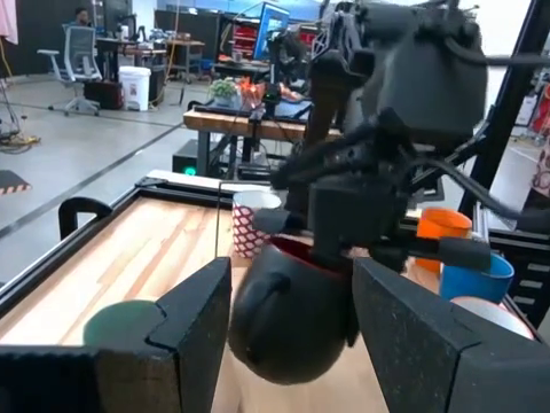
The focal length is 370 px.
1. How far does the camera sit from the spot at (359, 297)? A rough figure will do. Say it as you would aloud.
Ten centimetres.
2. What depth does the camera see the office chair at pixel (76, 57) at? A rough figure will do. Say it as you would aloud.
Five hundred fifteen centimetres.
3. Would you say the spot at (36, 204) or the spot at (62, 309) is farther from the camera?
The spot at (36, 204).
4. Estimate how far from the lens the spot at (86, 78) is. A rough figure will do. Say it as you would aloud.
Five hundred twenty-two centimetres.
